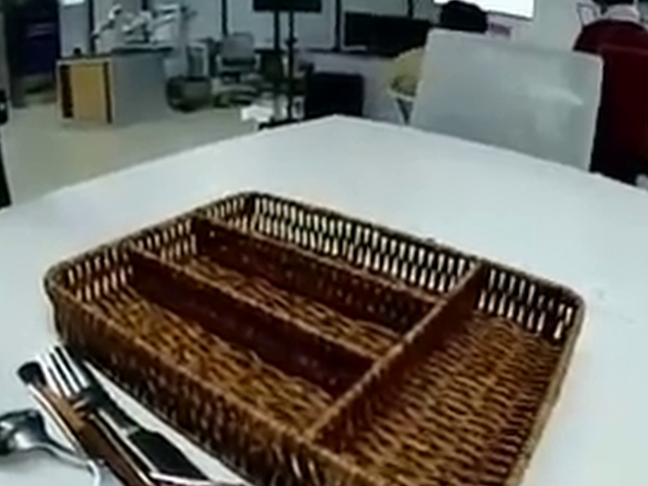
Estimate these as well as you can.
Prompt: So how far away from us is pixel x=210, y=20 in this picture, in inches?
Response: 213.6 in

Prompt: I need to know if pixel x=151, y=444 is closer than 23 in to the camera. (yes/no)
Response: yes

Prompt: Tell me the distance from the viewpoint to pixel x=413, y=132. I need it in inches.
Response: 45.3 in

Prompt: How far apart are pixel x=210, y=20 and pixel x=413, y=132 in real space, point to point, in inches?
Response: 201.0 in

Prompt: How far are pixel x=151, y=444 and pixel x=282, y=277 from each other, in inches?
Response: 7.8 in

